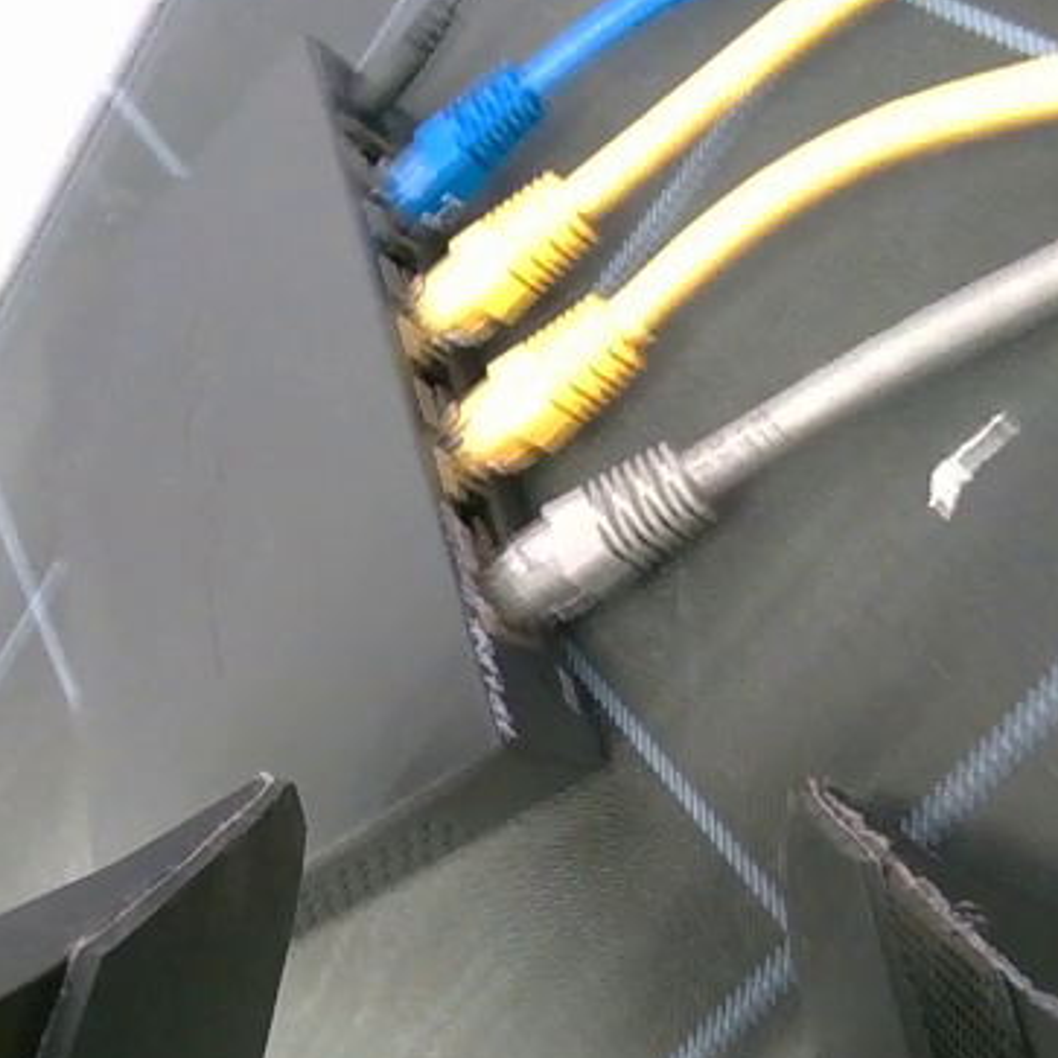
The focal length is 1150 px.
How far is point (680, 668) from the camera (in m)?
0.17
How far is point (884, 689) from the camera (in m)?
0.15
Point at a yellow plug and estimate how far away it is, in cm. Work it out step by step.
Location: (511, 255)
Endpoints: (429, 335), (573, 191)
Span in the image = sqrt((573 - 429)^2 + (335 - 191)^2) = 204 px
Actual span ≈ 3.5 cm
Distance = focal length * actual span / span in the image = 1150 * 3.5 / 204 = 19.7 cm
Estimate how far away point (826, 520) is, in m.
0.16
